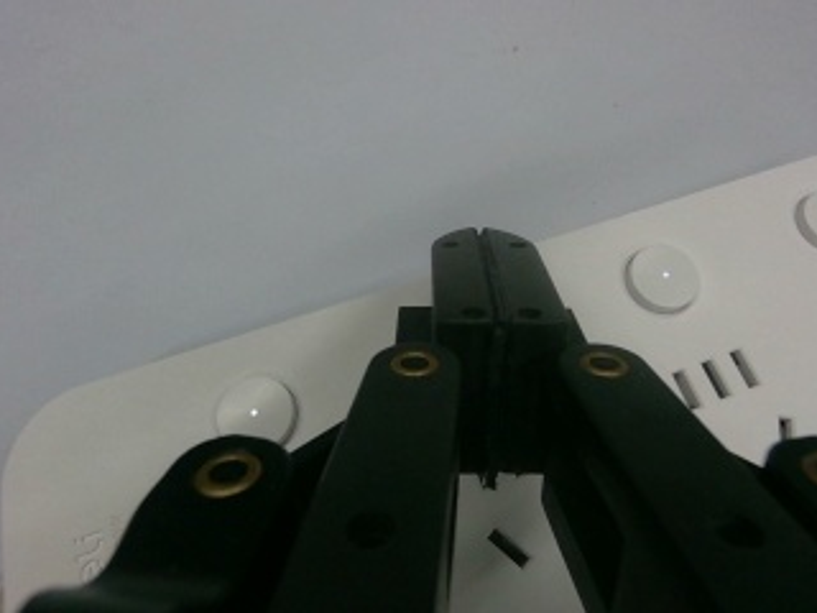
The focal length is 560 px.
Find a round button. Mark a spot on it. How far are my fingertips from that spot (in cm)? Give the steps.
Where the fingertips would meet: at (463, 282), depth ≈ 10.8 cm
Round button: at (662, 274), depth ≈ 11.2 cm
Ahead = object depth - fingertip depth = 11.2 - 10.8 = 0.4 cm
Right of the fingertips ≈ 4.1 cm
Down from the fingertips ≈ -0.2 cm
Straight-line distance = √(ahead² + right² + down²) = √(0.4² + 4.1² + (-0.2)²) = 4.1 cm
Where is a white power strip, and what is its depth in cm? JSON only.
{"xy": [787, 287], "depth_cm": 11.4}
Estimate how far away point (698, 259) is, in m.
0.116
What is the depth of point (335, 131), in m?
0.167
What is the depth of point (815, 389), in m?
0.106
